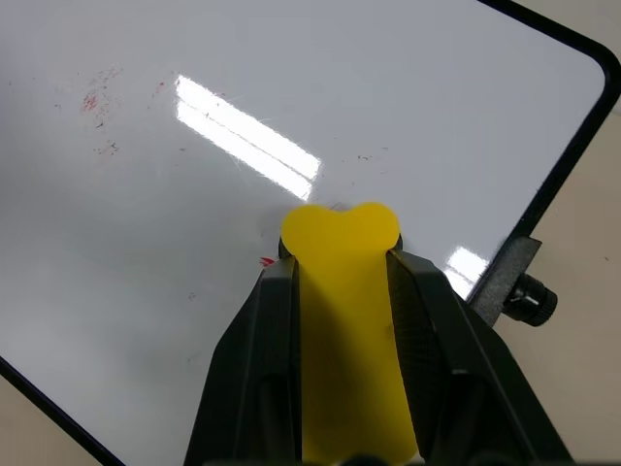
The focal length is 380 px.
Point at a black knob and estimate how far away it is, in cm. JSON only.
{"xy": [528, 298], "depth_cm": 11.5}
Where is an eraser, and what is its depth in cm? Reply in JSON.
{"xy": [342, 292], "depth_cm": 10.0}
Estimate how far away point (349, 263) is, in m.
0.101
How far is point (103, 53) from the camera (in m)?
0.142
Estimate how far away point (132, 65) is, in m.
0.140
